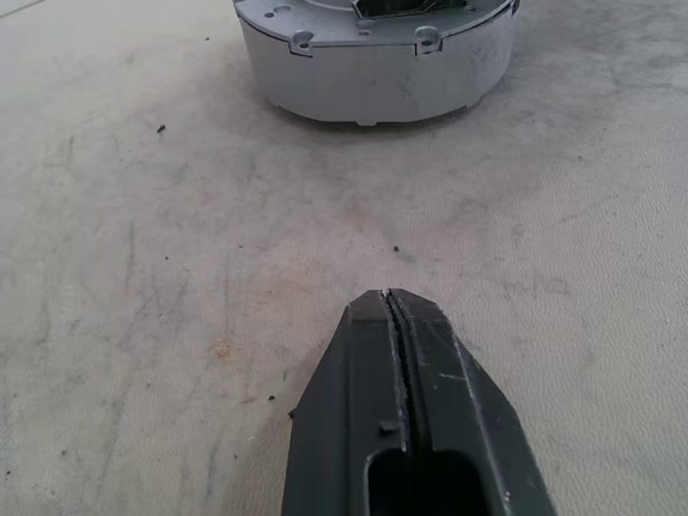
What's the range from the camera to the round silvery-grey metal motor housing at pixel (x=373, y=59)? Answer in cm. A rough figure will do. 12 cm.
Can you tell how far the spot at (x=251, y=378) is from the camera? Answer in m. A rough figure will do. 0.09 m.
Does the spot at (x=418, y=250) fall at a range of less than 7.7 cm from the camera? No.
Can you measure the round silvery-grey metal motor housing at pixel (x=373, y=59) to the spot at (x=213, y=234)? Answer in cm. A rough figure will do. 6 cm.
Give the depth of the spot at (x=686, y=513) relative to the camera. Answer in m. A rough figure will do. 0.07 m.
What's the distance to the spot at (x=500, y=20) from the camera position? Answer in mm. 125 mm.
